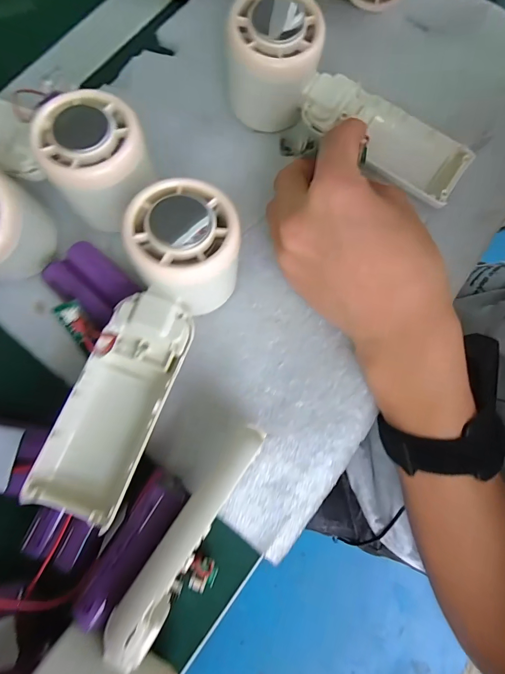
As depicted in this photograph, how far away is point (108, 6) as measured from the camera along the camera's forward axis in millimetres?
284

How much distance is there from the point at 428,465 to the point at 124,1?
397 mm

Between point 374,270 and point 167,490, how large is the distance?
0.144 m

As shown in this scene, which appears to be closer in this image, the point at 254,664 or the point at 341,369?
the point at 341,369

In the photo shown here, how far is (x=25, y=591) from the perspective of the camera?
0.564 ft

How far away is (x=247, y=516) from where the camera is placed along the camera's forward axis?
197 millimetres

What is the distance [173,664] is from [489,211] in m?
0.313

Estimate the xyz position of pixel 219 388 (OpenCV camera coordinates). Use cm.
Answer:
(-1.9, 3.0, 20.7)

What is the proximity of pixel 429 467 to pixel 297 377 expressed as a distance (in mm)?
84

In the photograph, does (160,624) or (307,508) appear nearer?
(160,624)

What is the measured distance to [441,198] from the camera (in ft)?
0.715

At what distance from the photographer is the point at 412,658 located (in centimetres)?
79.7

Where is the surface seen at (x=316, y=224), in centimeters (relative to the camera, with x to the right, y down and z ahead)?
(2.9, -5.2, 16.6)

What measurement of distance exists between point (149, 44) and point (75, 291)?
20.0 cm

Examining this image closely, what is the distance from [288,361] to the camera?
213 millimetres

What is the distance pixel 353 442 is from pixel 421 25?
1.017ft

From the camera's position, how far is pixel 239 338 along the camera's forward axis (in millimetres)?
215

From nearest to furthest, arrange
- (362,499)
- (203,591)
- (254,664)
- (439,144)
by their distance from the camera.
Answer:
(203,591), (439,144), (362,499), (254,664)

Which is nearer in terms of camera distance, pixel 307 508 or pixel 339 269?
pixel 339 269

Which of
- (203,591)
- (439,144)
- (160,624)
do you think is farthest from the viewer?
(439,144)

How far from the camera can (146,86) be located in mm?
256

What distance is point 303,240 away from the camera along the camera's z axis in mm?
172

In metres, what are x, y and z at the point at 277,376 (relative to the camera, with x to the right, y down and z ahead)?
(0.014, 0.023, 0.211)
